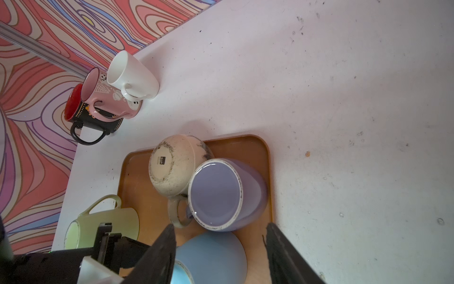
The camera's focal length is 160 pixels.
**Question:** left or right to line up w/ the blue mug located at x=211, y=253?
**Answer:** Left

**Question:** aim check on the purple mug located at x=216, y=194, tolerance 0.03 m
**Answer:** No

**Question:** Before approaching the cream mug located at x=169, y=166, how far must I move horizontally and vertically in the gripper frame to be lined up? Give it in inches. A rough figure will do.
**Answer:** Left 3 in, down 2 in

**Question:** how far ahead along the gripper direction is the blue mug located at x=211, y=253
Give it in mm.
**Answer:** About 54 mm

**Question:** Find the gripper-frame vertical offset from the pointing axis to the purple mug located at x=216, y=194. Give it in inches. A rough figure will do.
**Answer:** Down 2 in

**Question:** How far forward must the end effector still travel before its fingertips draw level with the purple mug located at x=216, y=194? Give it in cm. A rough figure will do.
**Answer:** About 8 cm

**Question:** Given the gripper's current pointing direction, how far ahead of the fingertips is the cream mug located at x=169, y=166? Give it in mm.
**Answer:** About 131 mm

